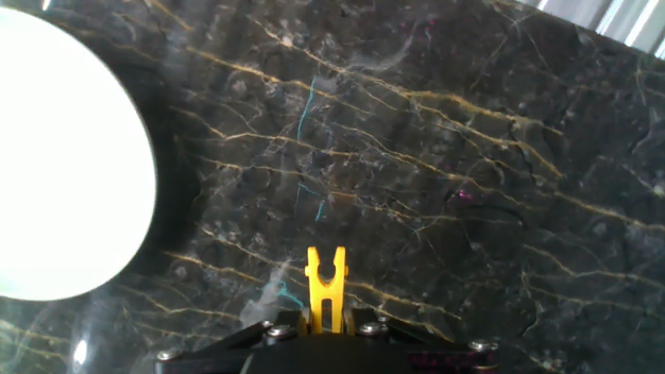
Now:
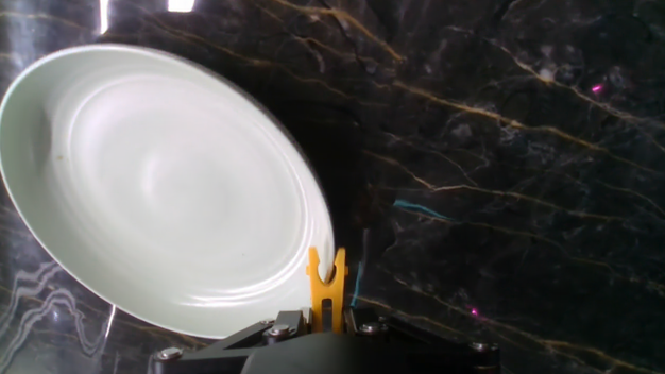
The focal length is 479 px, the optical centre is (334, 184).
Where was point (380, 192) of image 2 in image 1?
[185, 144]
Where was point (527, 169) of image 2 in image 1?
[287, 116]
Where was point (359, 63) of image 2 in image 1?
[161, 32]
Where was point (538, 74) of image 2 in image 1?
[282, 41]
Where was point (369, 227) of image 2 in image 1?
[178, 178]
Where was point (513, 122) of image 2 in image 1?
[272, 78]
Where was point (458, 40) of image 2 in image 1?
[227, 16]
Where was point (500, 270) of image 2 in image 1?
[283, 210]
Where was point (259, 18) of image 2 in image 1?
out of view
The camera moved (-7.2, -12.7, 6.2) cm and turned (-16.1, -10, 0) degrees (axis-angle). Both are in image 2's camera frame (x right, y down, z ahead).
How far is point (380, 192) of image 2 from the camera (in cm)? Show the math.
Match in image 1: (185, 144)
Lens distortion: small
Without the rotation = (185, 144) rotated by (16.1, 10, 0) degrees = (267, 6)
Shift in y = 6 - 192 = -186 px
Pixels from centre = 6 - 184 = -178 px
Depth = (focal length × move down - pixels from centre × move ahead) / shift = (479 × (-12.7) - (-178) × 6.2) / (-186) = (-6083.3 - (-1103.6)) / (-186) = -4979.7 / (-186) = 26.8 cm
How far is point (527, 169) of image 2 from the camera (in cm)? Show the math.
Match in image 1: (287, 116)
Lens distortion: small
Without the rotation = (287, 116) rotated by (16.1, 10, 0) degrees = (371, -31)
Shift in y = -31 - 169 = -200 px
Pixels from centre = -31 - 184 = -215 px
Depth = (focal length × move down - pixels from centre × move ahead) / shift = (479 × (-12.7) - (-215) × 6.2) / (-200) = (-6083.3 - (-1333)) / (-200) = -4750.3 / (-200) = 23.8 cm
